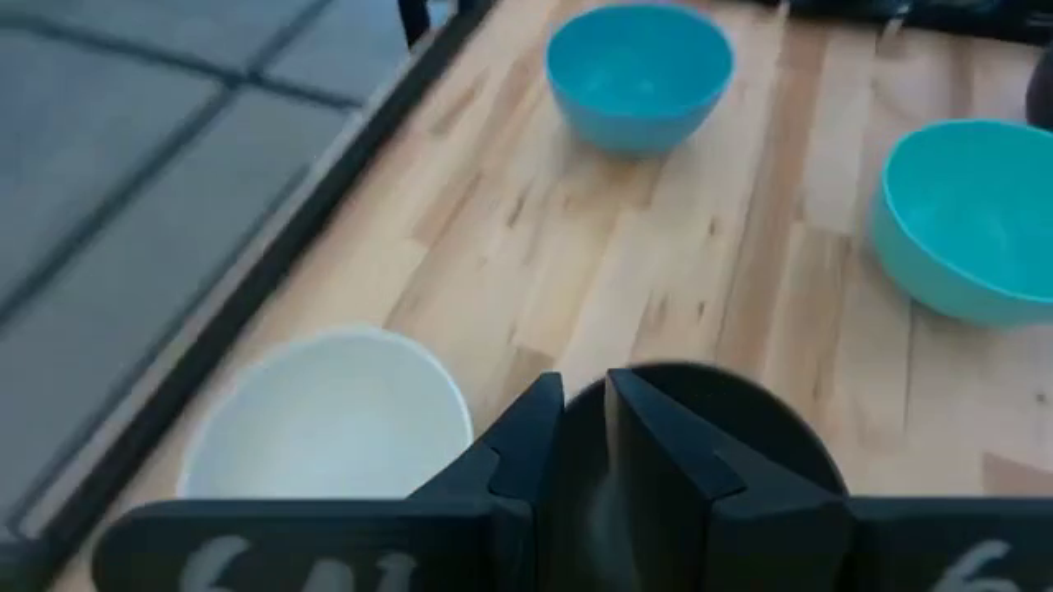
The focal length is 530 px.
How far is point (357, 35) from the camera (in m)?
2.12
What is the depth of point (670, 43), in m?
0.47
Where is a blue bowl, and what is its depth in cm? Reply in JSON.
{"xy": [642, 58], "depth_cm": 48.1}
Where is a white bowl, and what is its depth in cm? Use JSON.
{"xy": [341, 421], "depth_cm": 33.6}
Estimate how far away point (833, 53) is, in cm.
52.9
